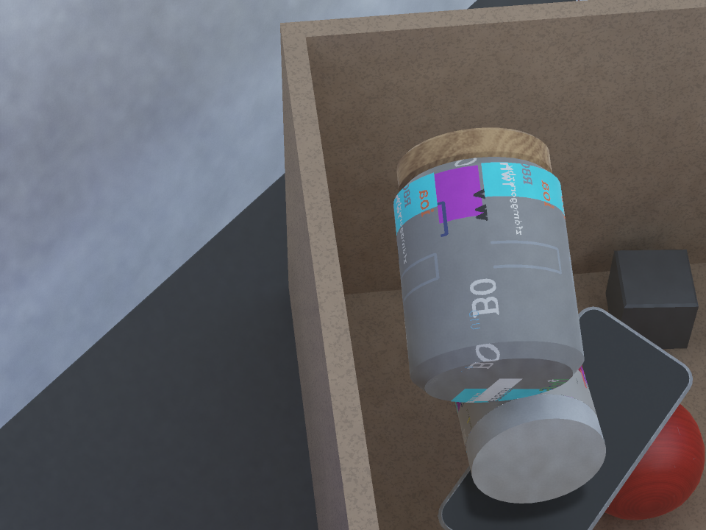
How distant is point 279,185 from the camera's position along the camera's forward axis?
1080 millimetres

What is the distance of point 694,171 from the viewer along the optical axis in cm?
96.8

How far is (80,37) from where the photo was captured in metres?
0.969

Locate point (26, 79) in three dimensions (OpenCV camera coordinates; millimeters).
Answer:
(-189, -107, 946)

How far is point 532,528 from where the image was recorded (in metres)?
0.848

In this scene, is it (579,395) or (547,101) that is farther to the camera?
(547,101)

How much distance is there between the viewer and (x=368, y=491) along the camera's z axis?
0.675 meters

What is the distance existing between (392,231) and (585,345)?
15.6cm

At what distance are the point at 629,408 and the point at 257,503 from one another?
217mm

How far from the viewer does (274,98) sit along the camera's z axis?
3.921ft

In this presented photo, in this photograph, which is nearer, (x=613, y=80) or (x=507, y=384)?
(x=507, y=384)

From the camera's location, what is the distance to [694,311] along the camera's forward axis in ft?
3.163

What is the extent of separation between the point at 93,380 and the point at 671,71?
0.381 metres

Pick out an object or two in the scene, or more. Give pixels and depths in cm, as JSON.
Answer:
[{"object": "cube", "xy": [654, 294], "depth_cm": 96.4}]

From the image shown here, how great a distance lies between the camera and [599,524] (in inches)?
36.04

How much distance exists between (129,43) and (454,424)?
30.8 centimetres

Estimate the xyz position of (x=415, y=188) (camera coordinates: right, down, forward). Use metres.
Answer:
(0.029, -0.035, 0.757)

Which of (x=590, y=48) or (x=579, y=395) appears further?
(x=590, y=48)
